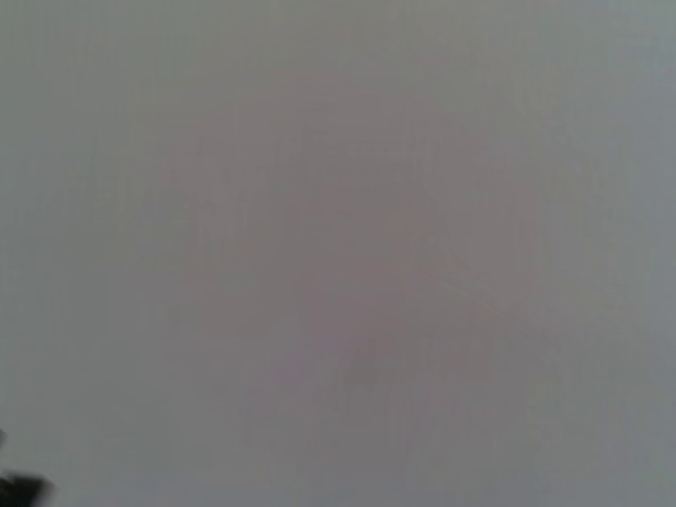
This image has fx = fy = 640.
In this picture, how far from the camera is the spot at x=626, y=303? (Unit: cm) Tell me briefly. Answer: 36.4 cm or so.
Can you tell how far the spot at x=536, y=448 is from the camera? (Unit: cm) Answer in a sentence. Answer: The camera is 36.3 cm from the spot at x=536, y=448.
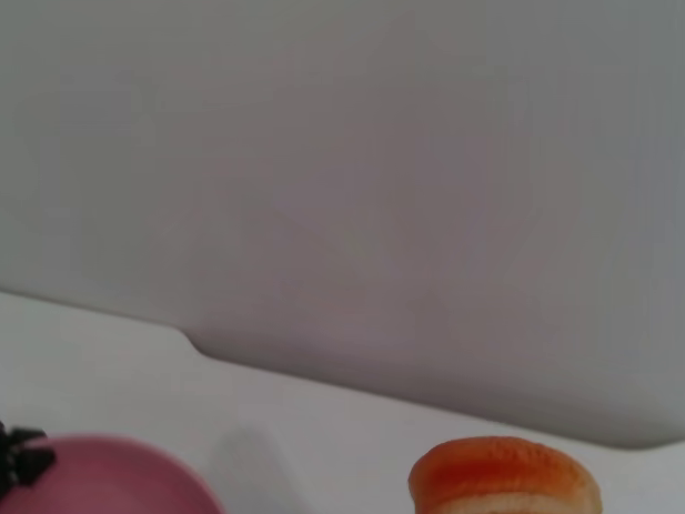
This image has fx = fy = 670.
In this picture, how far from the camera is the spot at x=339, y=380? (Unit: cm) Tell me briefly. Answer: 52.8 cm or so.
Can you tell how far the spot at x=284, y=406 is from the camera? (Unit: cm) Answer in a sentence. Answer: The camera is 48.6 cm from the spot at x=284, y=406.
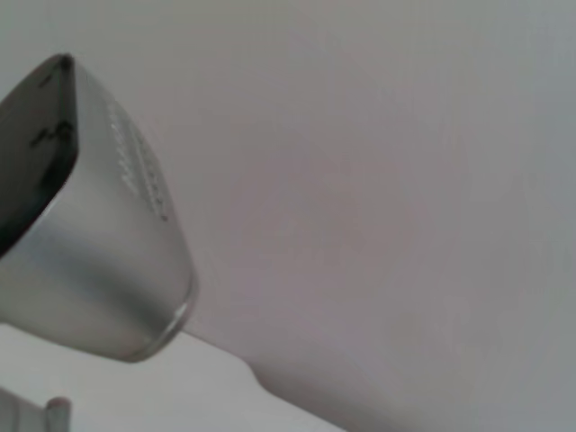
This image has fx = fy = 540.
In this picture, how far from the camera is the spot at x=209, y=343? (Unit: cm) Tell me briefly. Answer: 57.9 cm or so.
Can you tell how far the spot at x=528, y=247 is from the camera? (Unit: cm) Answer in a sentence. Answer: The camera is 35.4 cm from the spot at x=528, y=247.
